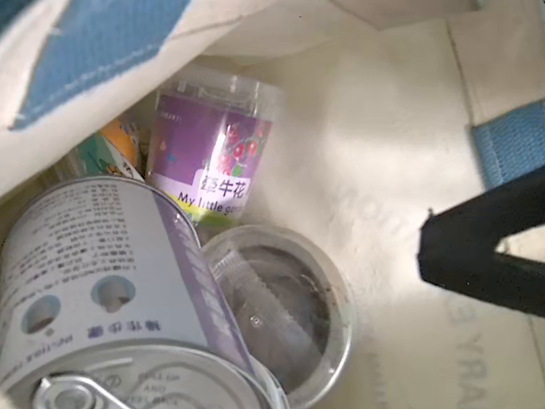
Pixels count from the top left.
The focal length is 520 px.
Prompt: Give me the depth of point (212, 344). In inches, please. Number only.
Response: 5.3

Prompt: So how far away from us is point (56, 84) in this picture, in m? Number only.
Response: 0.090

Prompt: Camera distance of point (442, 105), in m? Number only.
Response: 0.240

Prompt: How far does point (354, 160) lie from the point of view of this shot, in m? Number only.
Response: 0.268

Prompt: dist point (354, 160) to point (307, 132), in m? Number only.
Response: 0.026

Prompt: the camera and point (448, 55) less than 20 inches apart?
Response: Yes.

